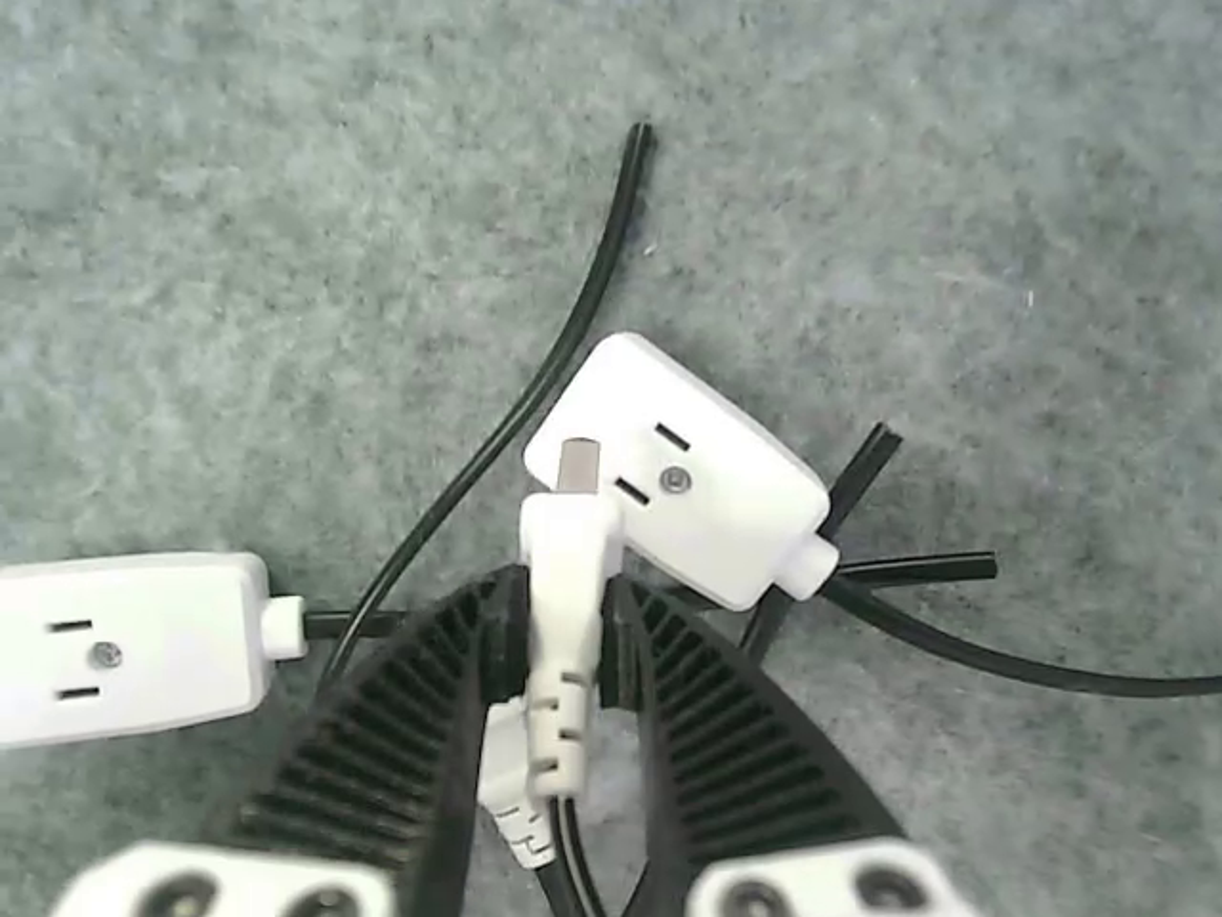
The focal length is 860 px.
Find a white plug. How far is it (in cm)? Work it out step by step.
Pixel: (146, 640)
Edge pixels: (142, 557), (156, 730)
Span in pixels = √((156 - 142)² + (730 - 557)²) = 174 px
Physical span ≈ 3.1 cm
Distance = focal length × physical span / span in pixels = 860 × 3.1 / 174 = 15.3 cm
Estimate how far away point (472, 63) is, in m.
0.164
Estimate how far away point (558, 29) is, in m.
0.164
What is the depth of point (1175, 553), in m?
0.175
